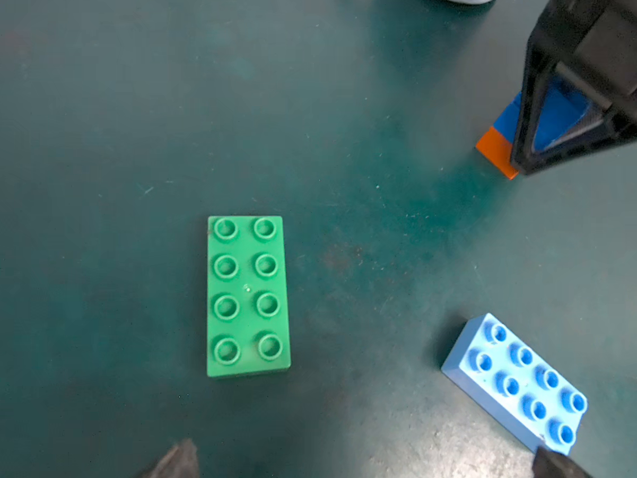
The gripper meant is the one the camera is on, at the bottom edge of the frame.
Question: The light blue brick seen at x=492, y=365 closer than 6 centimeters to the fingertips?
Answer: No.

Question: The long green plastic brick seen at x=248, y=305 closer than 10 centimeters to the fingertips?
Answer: Yes.

